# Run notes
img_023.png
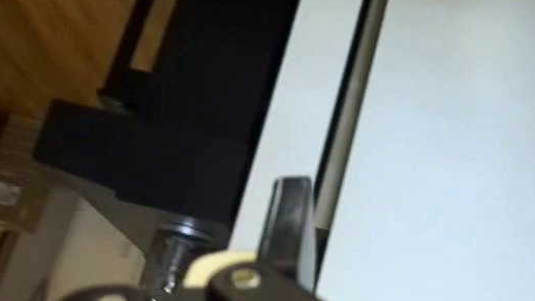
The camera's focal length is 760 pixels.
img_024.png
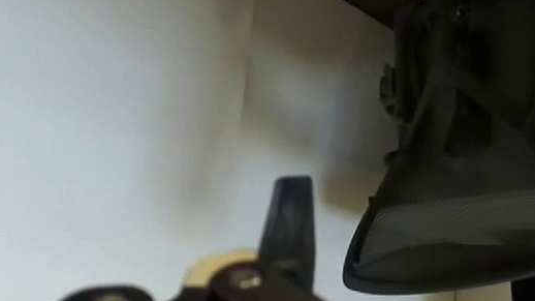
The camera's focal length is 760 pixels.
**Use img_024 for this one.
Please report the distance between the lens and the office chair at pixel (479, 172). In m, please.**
1.24 meters

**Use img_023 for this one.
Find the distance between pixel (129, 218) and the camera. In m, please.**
1.74 meters

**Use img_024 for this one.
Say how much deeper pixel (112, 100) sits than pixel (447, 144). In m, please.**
0.28 meters

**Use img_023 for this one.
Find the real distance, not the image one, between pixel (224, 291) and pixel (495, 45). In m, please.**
1.50 meters

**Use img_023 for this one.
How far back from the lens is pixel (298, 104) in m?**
1.56 meters

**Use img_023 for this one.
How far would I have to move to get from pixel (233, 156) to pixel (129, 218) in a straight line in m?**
0.32 meters

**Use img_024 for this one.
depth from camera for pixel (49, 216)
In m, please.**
1.45 meters

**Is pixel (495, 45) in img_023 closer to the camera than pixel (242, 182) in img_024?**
Yes

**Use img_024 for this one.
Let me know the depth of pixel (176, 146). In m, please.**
1.65 meters

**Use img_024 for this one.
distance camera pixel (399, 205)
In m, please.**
1.35 meters

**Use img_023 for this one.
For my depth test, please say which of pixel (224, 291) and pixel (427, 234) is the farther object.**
Pixel (427, 234)

